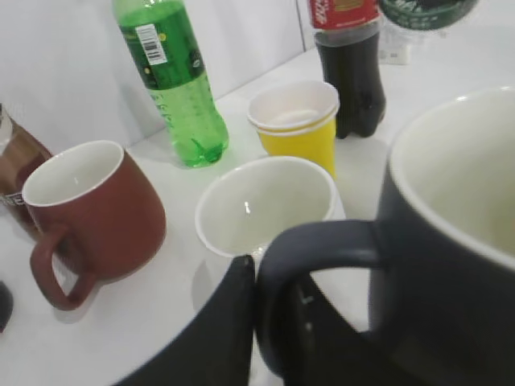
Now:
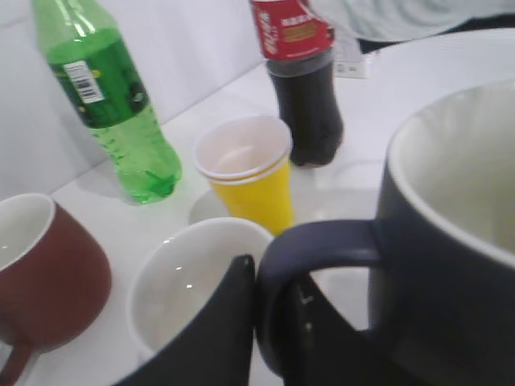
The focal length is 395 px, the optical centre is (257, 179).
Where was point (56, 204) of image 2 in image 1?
[125, 151]
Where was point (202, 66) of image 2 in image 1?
[249, 50]
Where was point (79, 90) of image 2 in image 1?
[146, 52]
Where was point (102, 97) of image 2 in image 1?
[166, 60]
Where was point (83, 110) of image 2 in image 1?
[148, 72]
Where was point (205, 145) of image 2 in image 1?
[257, 105]
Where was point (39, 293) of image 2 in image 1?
[107, 223]
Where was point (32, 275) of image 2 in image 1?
[103, 206]
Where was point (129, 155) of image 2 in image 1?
[184, 119]
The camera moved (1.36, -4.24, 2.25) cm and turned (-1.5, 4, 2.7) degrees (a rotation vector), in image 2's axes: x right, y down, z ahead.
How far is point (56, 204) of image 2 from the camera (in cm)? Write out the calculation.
Match in image 1: (125, 151)
Lens distortion: small
Corrected for the turn = (125, 151) rotated by (1.5, -4, -2.7) degrees = (92, 147)
Shift in y = 147 - 204 = -57 px
Pixels from centre = 147 - 179 = -32 px
Depth = (focal length * move down - pixels from centre * move ahead) / shift = (395 * (-4.24) - (-32) * 2.25) / (-57) = (-1674.8 - (-72)) / (-57) = -1602.8 / (-57) = 28.1 cm
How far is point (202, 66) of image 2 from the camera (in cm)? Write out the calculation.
Match in image 1: (249, 50)
Lens distortion: small
Corrected for the turn = (249, 50) rotated by (1.5, -4, -2.7) degrees = (215, 39)
Shift in y = 39 - 66 = -27 px
Pixels from centre = 39 - 179 = -140 px
Depth = (focal length * move down - pixels from centre * move ahead) / shift = (395 * (-4.24) - (-140) * 2.25) / (-27) = (-1674.8 - (-315)) / (-27) = -1359.8 / (-27) = 50.4 cm
